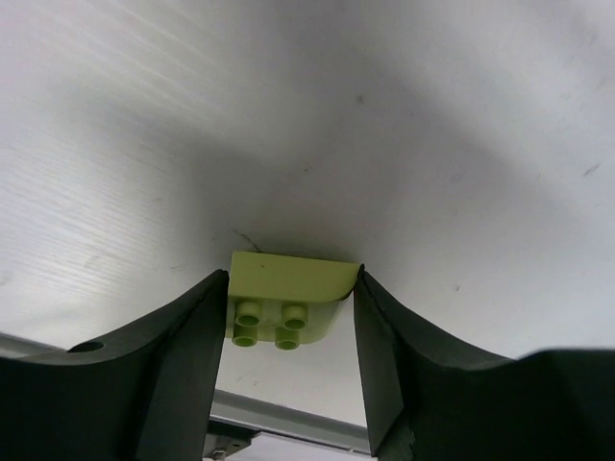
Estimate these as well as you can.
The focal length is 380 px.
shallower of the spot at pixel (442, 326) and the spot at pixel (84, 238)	spot at pixel (84, 238)
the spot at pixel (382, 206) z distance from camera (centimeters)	13.0
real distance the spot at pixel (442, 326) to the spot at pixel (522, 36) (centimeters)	13.4
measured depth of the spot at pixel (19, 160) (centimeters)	12.1
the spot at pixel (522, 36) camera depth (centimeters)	8.9
